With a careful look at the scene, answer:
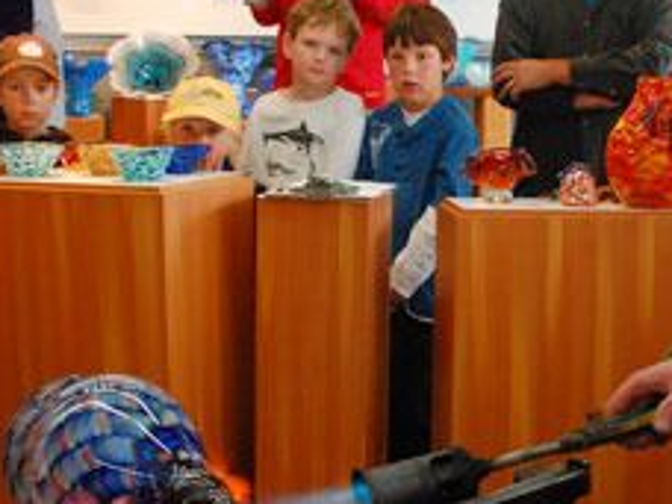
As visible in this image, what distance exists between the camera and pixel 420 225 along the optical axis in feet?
11.1

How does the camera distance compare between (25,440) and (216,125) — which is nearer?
(25,440)

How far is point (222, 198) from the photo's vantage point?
3.17 meters

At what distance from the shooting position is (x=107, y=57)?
7.58 m

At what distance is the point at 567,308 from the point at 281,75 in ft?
5.08

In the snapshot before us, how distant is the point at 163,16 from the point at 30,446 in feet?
22.1

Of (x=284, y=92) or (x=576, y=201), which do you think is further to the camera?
(x=284, y=92)

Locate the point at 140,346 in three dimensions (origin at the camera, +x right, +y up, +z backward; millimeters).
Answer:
(-413, -202, -2952)

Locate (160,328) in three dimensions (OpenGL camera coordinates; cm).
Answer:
(-37, -16, -293)

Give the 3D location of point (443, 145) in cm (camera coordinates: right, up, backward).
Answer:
(28, 28, -353)

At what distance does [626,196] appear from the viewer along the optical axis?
9.59 feet

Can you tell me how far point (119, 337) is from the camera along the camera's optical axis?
2.97 metres

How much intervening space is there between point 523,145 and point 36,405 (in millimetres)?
2461

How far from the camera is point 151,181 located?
3.04m

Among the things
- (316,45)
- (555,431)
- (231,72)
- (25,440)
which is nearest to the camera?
(25,440)

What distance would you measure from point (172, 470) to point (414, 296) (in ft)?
6.29

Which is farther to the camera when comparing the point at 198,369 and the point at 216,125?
the point at 216,125

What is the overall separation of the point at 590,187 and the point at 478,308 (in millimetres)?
373

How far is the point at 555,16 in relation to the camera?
3.71m

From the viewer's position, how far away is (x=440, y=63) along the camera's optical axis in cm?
354

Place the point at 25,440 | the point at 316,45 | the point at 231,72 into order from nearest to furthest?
the point at 25,440
the point at 316,45
the point at 231,72

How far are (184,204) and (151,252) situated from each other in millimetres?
135

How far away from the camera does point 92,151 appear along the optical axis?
322 cm
